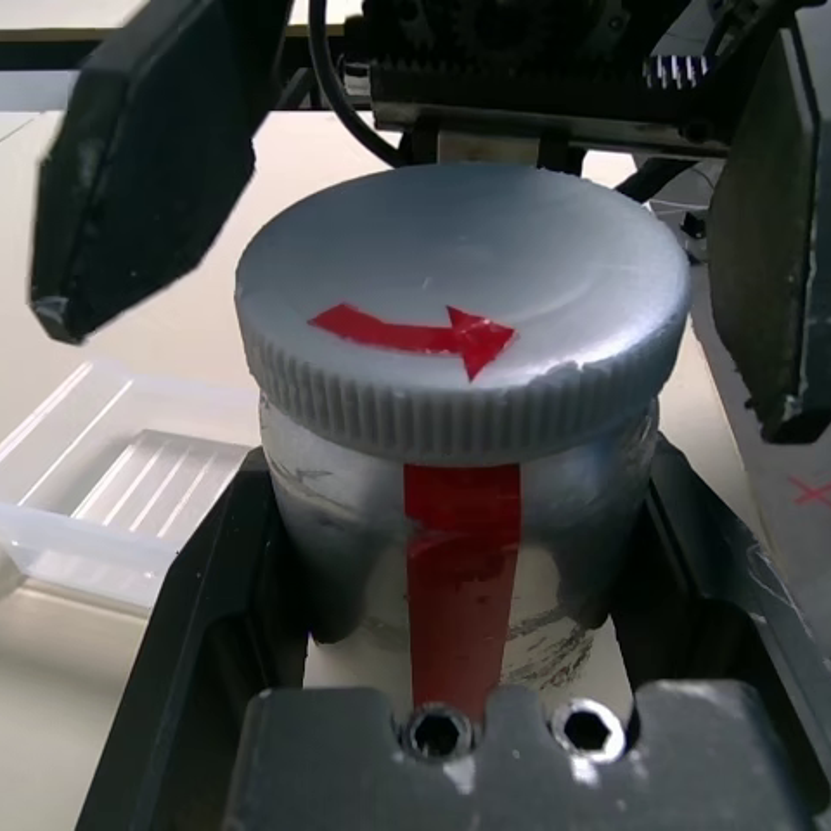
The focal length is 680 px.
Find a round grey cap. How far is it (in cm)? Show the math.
Pixel: (440, 312)
Edge pixels: (239, 315), (686, 315)
Span in pixels = 686 - 239 = 447 px
Actual span ≈ 5.3 cm
Depth = focal length × actual span / span in pixels = 680 × 5.3 / 447 = 8.1 cm
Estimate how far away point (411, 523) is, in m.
0.083
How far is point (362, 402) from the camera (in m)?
0.074
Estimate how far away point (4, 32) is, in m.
1.169
